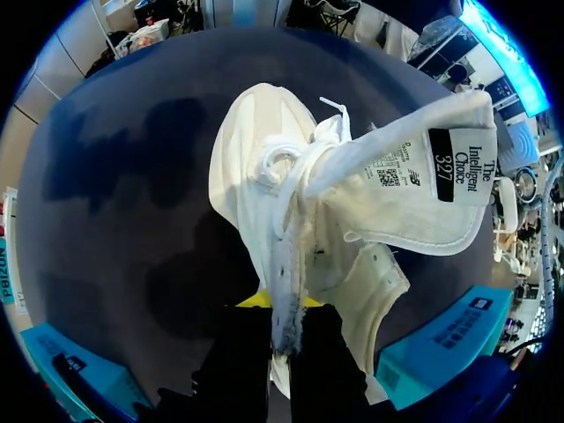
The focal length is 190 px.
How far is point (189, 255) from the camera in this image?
18.4cm

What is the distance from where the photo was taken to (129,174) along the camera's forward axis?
0.180 m

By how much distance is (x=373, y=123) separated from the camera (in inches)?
9.26

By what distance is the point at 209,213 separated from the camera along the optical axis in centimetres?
19.2

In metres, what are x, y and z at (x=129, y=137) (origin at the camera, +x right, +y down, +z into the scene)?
(-0.216, -0.112, 0.183)

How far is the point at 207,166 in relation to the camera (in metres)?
0.197

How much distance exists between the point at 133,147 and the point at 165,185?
88 millimetres

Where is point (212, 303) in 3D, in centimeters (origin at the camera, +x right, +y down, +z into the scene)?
(-7.5, 9.7, 18.1)

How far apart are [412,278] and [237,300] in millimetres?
254

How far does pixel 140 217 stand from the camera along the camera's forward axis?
0.584 ft

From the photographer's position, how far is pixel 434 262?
9.19 inches

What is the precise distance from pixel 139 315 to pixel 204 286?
11.2cm

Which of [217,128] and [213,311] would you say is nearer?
[213,311]

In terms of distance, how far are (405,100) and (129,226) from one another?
52.1 centimetres

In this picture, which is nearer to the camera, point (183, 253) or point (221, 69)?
point (183, 253)

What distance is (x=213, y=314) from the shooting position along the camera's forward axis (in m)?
0.180

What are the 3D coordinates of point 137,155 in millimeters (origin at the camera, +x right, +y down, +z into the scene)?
(-188, -80, 184)

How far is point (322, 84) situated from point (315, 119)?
8.1 centimetres

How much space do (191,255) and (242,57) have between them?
309 millimetres

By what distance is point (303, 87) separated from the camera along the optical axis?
22.8 cm
